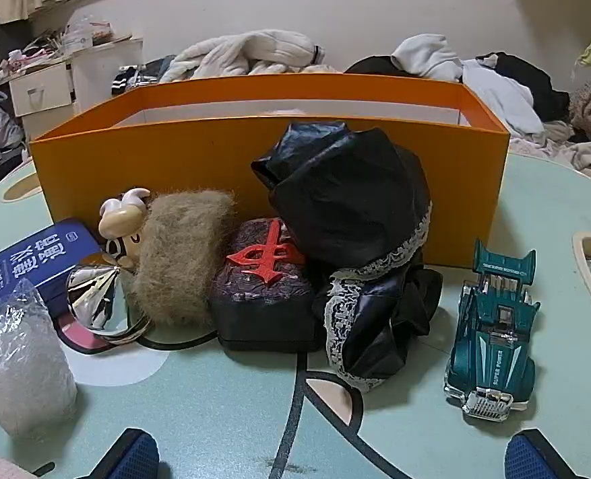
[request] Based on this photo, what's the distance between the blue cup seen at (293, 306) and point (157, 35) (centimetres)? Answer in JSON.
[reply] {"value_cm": null}
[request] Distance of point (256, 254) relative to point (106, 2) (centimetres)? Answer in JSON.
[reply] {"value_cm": 192.6}
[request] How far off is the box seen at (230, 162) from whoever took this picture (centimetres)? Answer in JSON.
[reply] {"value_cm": 17.8}
